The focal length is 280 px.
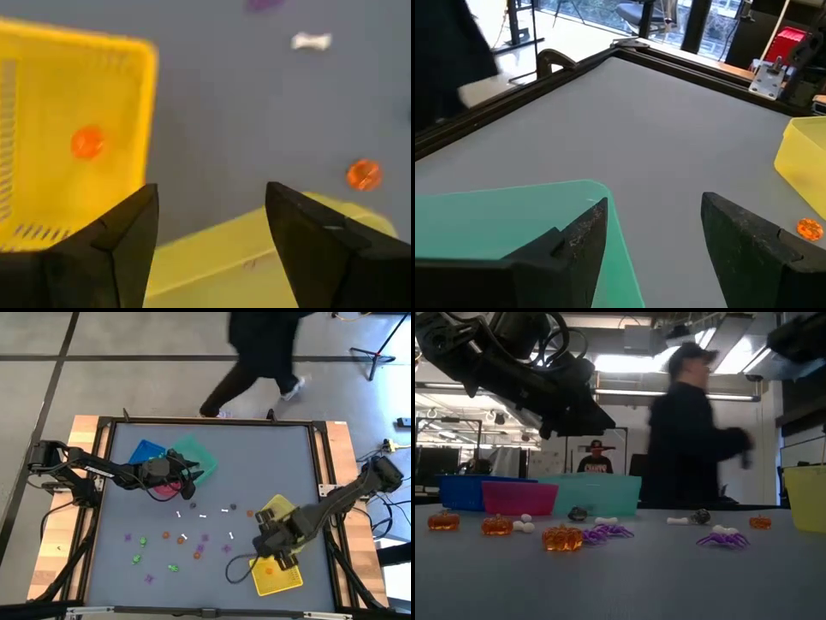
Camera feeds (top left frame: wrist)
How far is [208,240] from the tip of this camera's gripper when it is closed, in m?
0.102

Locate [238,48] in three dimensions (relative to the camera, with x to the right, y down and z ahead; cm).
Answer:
(2.3, -7.5, 20.1)

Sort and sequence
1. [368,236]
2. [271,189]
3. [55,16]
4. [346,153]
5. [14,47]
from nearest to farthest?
[368,236], [271,189], [14,47], [55,16], [346,153]

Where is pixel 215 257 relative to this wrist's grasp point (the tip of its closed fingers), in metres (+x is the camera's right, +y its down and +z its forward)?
(0.004, 0.046, 0.063)

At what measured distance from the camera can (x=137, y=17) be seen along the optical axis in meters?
0.192

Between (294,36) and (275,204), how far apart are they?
5.93 inches

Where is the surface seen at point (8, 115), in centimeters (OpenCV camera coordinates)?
(-14.0, -2.8, 18.6)

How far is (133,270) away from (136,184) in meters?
0.089

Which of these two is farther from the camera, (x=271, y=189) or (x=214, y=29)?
(x=214, y=29)

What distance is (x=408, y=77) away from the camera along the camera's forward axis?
0.215m

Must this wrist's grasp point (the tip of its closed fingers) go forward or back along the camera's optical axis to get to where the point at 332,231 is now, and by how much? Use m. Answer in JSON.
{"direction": "back", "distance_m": 0.041}

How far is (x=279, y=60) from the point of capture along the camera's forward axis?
0.673 ft

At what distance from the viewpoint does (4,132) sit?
18.5 centimetres

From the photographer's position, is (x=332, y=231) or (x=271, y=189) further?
(x=271, y=189)

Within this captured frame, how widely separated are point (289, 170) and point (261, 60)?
0.086 metres

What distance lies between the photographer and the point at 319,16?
0.202 m

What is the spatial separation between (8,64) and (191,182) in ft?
0.504

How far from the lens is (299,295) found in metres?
0.085

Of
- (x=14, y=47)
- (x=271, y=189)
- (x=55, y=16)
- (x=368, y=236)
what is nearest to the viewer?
(x=368, y=236)

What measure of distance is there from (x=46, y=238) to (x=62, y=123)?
3.36 inches

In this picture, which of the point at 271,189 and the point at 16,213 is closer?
the point at 271,189

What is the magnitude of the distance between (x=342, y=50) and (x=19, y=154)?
25.0cm

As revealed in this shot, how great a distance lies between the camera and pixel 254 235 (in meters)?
0.183

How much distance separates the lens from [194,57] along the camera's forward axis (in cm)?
20.0

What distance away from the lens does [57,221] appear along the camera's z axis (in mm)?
208

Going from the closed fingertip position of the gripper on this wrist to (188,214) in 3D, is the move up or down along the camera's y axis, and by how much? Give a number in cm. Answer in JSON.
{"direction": "down", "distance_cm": 2.9}

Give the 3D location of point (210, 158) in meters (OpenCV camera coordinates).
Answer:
(0.003, 0.003, 0.214)
